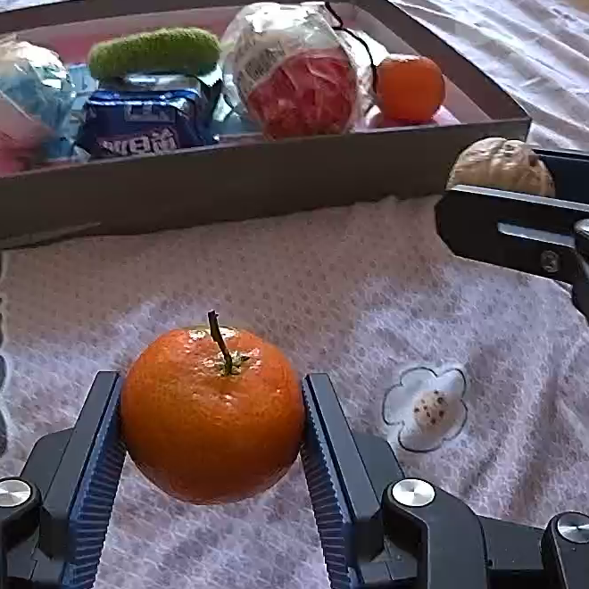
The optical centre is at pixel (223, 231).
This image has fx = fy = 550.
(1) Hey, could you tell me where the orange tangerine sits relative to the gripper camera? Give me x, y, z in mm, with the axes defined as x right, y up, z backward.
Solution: (-1, -31, -97)
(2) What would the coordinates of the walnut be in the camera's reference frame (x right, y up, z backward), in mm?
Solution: (75, 21, -132)
